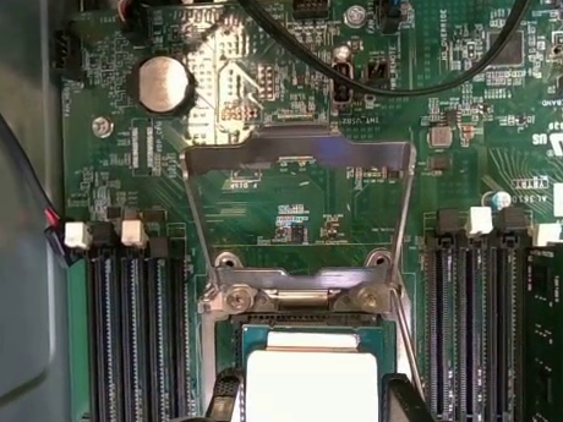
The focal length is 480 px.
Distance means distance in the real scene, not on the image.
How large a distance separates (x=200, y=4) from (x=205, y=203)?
0.242 feet

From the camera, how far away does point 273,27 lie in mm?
149

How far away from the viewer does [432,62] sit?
17.5cm

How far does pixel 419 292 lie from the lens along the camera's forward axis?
0.564 ft

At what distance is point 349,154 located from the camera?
12.5 centimetres

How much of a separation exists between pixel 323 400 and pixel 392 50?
0.12 metres

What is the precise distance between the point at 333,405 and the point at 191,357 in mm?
59

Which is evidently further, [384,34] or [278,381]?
[384,34]

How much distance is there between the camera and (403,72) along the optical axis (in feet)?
0.58

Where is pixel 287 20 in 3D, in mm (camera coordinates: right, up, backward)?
(2, 69, -179)

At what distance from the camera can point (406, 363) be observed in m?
0.17

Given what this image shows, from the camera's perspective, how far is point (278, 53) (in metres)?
0.18

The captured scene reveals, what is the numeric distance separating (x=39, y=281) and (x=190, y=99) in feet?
0.28

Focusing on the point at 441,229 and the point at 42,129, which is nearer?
the point at 441,229

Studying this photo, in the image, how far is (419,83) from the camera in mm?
175

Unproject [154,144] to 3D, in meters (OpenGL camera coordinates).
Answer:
(-0.047, 0.025, -0.181)

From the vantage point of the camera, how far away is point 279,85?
0.18 m

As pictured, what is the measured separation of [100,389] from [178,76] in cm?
12.0

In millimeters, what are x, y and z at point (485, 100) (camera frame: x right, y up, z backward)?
(72, 39, -173)

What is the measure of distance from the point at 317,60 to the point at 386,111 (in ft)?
0.13

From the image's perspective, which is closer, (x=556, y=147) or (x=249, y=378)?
(x=249, y=378)
